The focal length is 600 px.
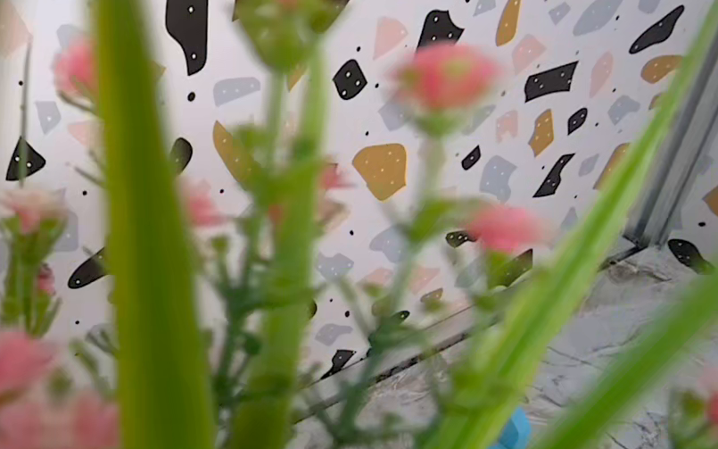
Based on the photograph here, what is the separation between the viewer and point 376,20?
437 millimetres

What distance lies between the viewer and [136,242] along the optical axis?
2.93 inches

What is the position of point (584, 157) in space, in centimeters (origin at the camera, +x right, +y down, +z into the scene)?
(19.8, -5.5, 67.3)

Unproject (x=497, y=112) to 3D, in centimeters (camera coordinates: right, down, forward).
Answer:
(10.2, -8.3, 56.4)

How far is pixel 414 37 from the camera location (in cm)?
46.6

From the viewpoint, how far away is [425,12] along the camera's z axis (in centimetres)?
46.0

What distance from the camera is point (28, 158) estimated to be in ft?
1.02

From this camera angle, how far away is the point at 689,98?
687 mm

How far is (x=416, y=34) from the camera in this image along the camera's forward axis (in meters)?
0.47

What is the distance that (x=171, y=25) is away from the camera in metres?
0.34

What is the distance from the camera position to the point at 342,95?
450 mm

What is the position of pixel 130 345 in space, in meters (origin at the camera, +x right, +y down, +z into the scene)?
(-0.029, 0.014, 0.071)
